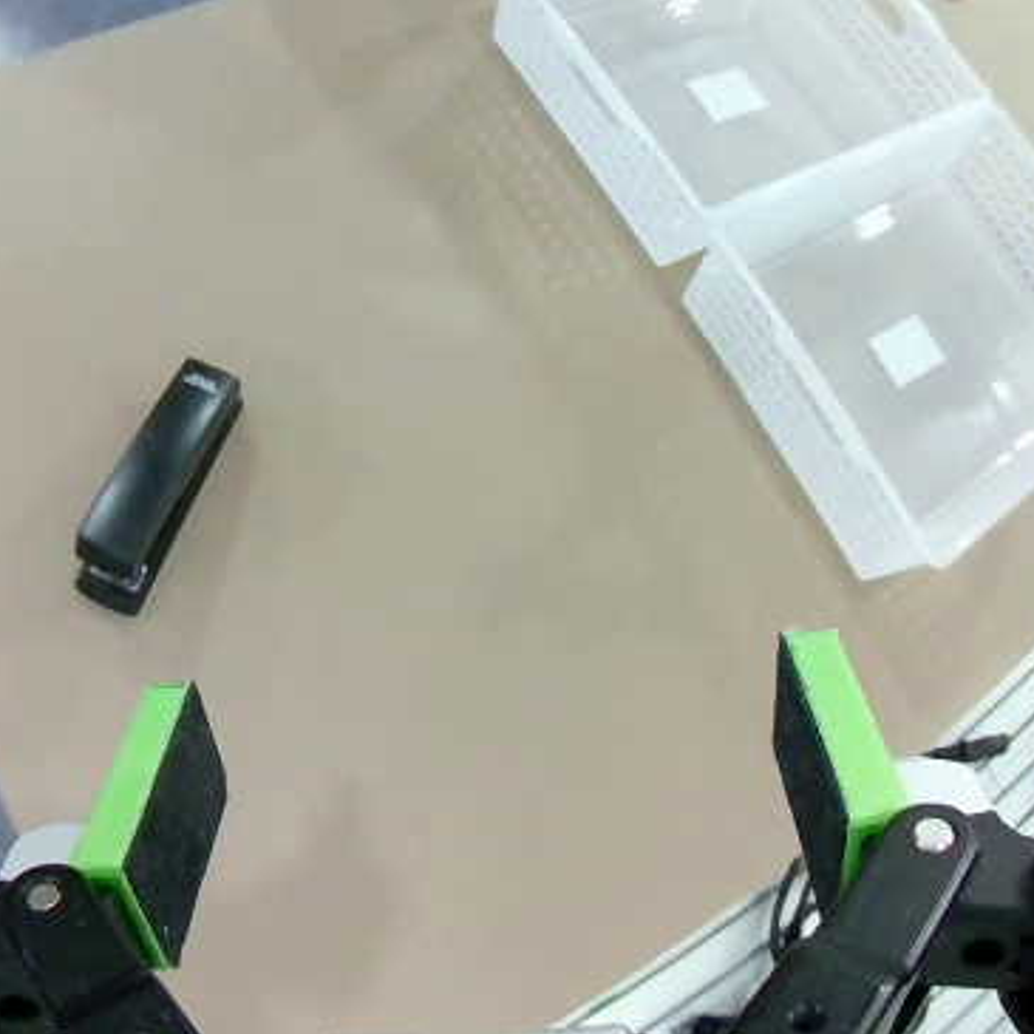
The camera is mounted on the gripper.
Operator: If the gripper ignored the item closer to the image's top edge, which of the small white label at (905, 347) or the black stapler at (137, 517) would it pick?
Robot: the black stapler
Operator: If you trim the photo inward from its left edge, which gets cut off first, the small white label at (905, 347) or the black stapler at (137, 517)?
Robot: the black stapler
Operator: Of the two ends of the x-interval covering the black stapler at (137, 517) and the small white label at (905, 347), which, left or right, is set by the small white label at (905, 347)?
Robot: right
